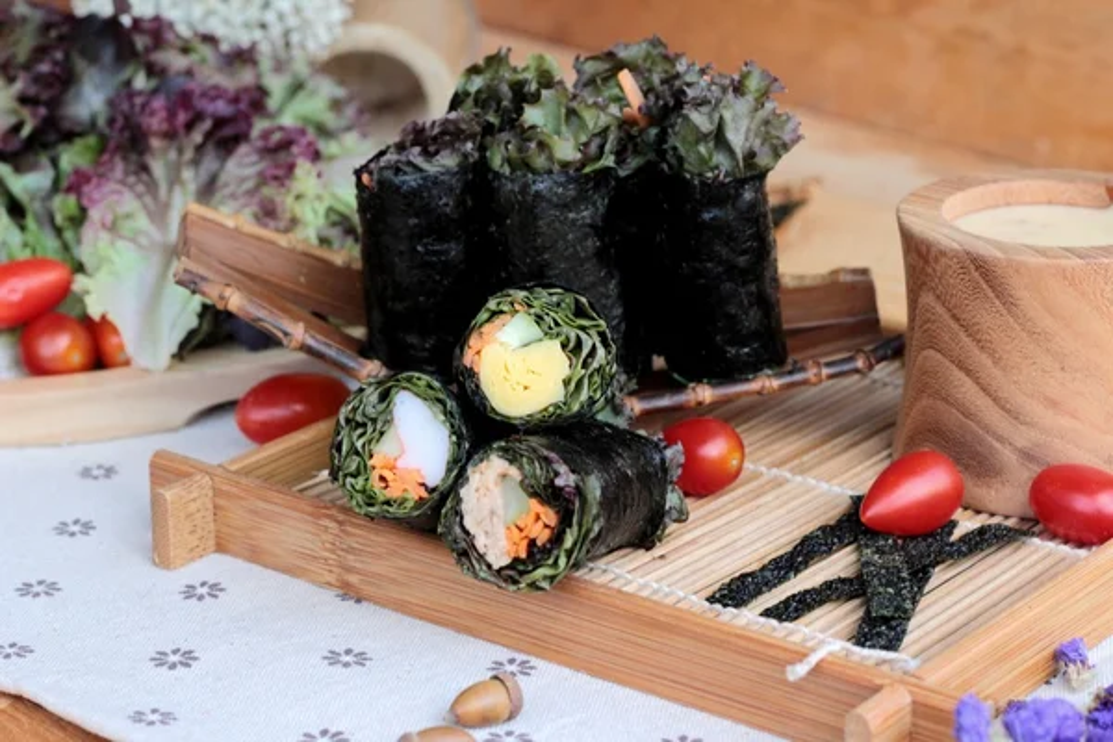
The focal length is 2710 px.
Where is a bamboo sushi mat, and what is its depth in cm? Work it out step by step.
Location: (800, 503)
Edge pixels: (310, 481), (1078, 559)
Apparent span = sqrt((1078 - 310)^2 + (559 - 481)^2) = 772 px
Actual span ≈ 22.8 cm
Distance = focal length * actual span / apparent span = 2710 * 22.8 / 772 = 80.0 cm
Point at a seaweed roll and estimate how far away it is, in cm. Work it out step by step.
Location: (724, 227)
Edge pixels: (713, 379), (728, 78)
Apparent span = sqrt((728 - 713)^2 + (379 - 78)^2) = 301 px
Actual span ≈ 9.3 cm
Distance = focal length * actual span / apparent span = 2710 * 9.3 / 301 = 83.7 cm
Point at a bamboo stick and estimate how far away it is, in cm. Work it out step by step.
Location: (767, 381)
Edge pixels: (629, 407), (900, 351)
Apparent span = sqrt((900 - 629)^2 + (407 - 351)^2) = 277 px
Actual span ≈ 8.7 cm
Distance = focal length * actual span / apparent span = 2710 * 8.7 / 277 = 85.1 cm
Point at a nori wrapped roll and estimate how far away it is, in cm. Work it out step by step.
Location: (637, 182)
Edge pixels: (637, 45), (640, 371)
Apparent span = sqrt((640 - 637)^2 + (371 - 45)^2) = 326 px
Actual span ≈ 10.3 cm
Distance = focal length * actual span / apparent span = 2710 * 10.3 / 326 = 85.6 cm
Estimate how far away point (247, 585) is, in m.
0.796
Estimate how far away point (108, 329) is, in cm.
94.4
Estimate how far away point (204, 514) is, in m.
0.816
